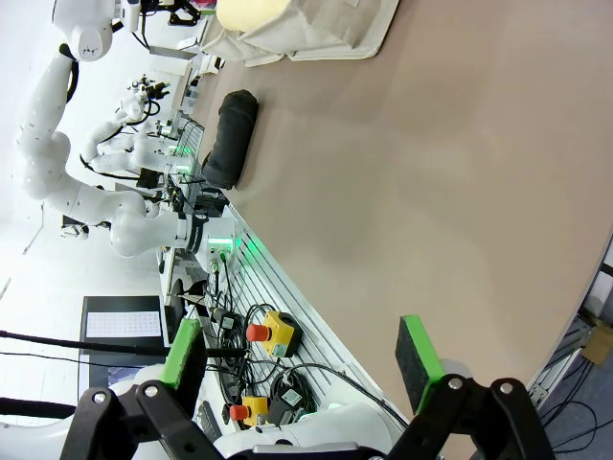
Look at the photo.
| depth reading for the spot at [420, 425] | 8 centimeters. |
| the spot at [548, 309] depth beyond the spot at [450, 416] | 10 centimeters. |
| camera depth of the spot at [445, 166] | 28 centimeters. |
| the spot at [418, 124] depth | 31 centimeters. |
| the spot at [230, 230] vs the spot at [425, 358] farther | The spot at [230, 230]. |
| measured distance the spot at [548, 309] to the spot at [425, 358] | 14 centimeters. |
